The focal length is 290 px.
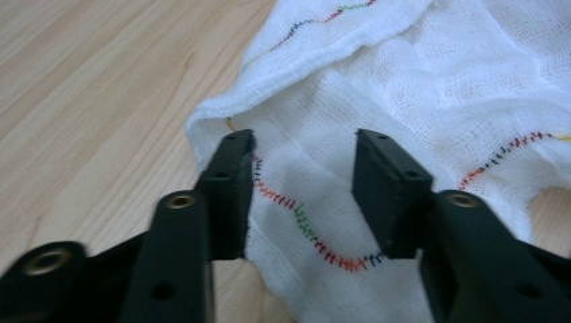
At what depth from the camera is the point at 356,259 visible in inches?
3.91

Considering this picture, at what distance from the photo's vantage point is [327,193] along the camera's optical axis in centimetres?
10.6

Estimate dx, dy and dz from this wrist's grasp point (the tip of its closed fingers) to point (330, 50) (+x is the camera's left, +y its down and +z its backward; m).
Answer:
(-0.009, -0.048, -0.008)

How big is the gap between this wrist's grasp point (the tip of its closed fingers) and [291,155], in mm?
10

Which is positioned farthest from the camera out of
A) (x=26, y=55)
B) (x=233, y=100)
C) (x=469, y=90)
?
(x=26, y=55)

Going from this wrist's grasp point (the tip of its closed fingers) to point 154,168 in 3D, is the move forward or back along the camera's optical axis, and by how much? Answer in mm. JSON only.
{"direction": "forward", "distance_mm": 31}

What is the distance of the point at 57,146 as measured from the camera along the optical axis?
0.152 metres

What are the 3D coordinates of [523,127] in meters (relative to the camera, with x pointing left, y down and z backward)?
(-0.097, -0.014, -0.118)

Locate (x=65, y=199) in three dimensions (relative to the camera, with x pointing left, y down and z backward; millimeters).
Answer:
(106, 18, -140)

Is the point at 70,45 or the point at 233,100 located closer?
the point at 233,100

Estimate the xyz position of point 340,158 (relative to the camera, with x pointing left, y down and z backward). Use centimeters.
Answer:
(-2.0, -0.1, -10.9)

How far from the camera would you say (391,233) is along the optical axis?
79 millimetres

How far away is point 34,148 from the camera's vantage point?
15.3 centimetres

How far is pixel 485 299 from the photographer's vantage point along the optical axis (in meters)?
0.049

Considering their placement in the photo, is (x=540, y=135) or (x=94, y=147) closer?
(x=540, y=135)

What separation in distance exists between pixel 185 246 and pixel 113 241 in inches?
3.65

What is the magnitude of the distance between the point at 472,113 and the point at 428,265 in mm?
77

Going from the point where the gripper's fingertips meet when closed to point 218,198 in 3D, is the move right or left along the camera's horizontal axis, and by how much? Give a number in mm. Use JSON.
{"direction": "left", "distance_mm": 27}

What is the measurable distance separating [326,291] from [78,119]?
0.155m

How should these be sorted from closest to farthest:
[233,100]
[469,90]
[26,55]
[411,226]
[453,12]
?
[411,226] → [233,100] → [469,90] → [453,12] → [26,55]

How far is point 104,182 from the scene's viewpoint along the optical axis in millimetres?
142

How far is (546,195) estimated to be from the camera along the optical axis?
12.3 cm

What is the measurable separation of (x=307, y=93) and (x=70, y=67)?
0.493 feet

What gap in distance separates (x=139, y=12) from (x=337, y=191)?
17.6cm

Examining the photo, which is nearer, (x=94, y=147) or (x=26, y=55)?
(x=94, y=147)

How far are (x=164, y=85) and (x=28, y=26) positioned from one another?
0.378 feet

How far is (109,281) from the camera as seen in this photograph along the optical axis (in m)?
0.062
